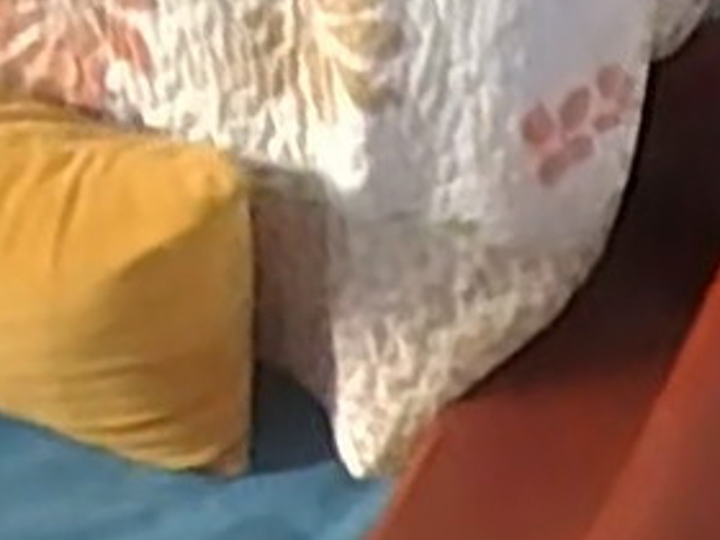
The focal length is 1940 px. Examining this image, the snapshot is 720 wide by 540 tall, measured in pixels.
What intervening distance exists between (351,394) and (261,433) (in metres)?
0.178

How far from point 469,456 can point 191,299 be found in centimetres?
21.4

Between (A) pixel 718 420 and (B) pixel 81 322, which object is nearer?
(A) pixel 718 420

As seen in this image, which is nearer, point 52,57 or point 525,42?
point 525,42

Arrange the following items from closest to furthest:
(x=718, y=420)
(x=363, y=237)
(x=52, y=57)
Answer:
(x=718, y=420) → (x=363, y=237) → (x=52, y=57)

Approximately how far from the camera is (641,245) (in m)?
1.436

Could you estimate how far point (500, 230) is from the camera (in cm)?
127.5

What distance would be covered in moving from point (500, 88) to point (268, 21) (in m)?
0.185

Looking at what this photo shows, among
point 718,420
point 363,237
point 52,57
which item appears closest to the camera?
point 718,420

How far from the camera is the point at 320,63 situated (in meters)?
1.273

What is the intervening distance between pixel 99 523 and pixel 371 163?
0.357m

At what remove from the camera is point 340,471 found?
1.421m

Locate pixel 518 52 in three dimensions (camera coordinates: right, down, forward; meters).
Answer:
(0.097, -0.134, 1.193)

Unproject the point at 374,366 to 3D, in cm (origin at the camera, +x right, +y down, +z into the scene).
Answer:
(0.9, 6.5, 131.7)

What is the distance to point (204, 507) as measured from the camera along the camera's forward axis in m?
1.414

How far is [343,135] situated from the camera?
1.281 meters

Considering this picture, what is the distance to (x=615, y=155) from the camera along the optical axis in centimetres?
124.5

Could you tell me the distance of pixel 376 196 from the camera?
1272 mm

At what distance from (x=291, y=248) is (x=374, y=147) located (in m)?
0.148

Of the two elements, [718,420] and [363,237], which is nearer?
[718,420]

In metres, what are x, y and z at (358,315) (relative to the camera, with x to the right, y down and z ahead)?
(-0.001, 0.030, 1.310)

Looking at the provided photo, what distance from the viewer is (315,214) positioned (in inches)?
53.76

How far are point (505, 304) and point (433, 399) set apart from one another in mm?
81
